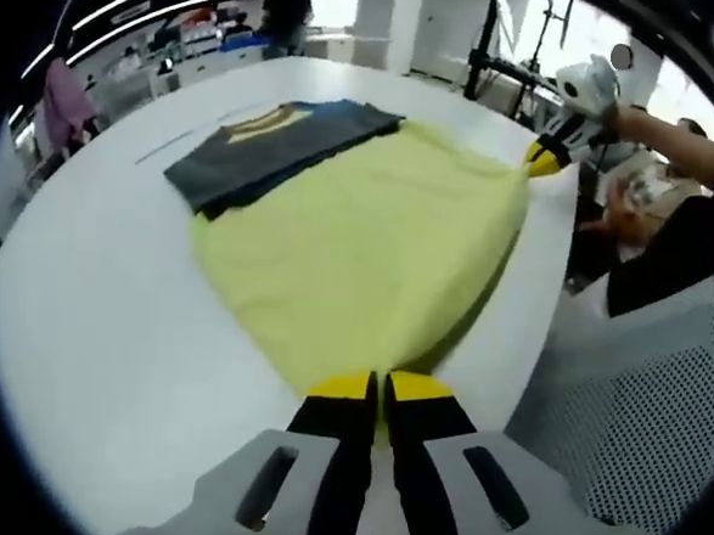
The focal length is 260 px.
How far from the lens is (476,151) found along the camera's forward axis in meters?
0.33

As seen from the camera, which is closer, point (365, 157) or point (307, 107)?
point (365, 157)

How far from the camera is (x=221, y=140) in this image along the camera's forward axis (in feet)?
1.00

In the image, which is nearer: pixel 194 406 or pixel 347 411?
pixel 347 411

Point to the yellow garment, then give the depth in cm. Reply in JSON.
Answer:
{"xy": [369, 238], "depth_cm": 20.9}

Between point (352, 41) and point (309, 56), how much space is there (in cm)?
56.4

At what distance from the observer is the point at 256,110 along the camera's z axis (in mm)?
388

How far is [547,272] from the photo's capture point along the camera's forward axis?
20.3cm

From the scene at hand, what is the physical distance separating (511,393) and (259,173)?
11.73 inches

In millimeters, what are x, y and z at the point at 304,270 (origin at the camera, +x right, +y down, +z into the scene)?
(-38, 2, 185)

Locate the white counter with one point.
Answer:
(100, 303)

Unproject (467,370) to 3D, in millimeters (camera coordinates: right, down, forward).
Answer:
(72, 69, 151)

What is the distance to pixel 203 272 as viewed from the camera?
0.588ft

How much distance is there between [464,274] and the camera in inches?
7.26

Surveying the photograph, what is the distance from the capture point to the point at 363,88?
491mm

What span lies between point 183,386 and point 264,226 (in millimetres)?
141

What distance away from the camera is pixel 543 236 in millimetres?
233

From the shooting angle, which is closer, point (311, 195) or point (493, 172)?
point (311, 195)

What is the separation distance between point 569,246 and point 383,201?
22.9 cm
